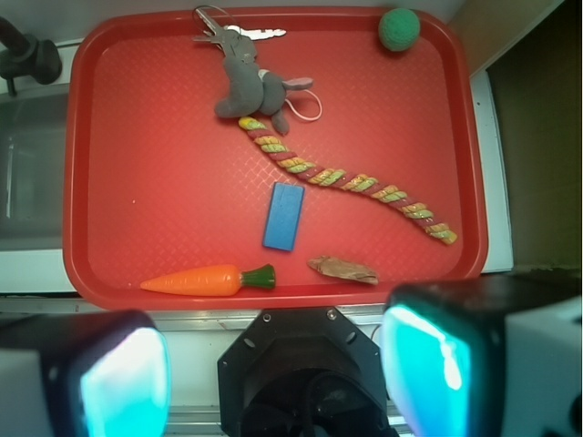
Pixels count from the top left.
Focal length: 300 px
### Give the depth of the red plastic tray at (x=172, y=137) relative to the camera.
About 32.3 centimeters.

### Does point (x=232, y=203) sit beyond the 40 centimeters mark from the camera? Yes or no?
No.

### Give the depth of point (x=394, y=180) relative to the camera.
About 32.2 centimeters.

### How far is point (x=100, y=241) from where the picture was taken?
About 31.3 centimeters.

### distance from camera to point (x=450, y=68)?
About 32.7 centimeters.

